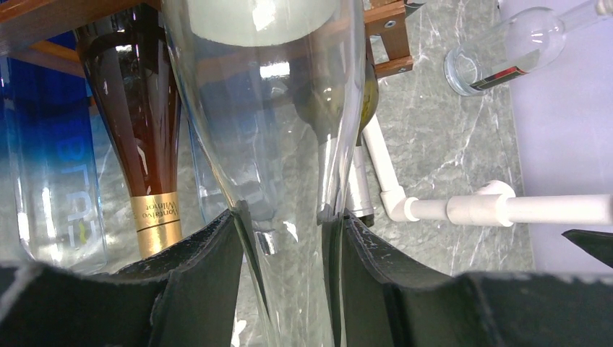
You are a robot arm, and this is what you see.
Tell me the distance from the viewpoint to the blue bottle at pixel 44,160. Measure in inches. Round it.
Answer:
11
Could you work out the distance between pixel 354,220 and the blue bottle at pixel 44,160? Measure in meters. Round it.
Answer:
0.31
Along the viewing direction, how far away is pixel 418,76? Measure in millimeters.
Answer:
536
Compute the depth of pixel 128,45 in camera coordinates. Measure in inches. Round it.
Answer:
8
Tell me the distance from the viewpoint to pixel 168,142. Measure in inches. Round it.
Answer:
8
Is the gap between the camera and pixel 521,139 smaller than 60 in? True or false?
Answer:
true
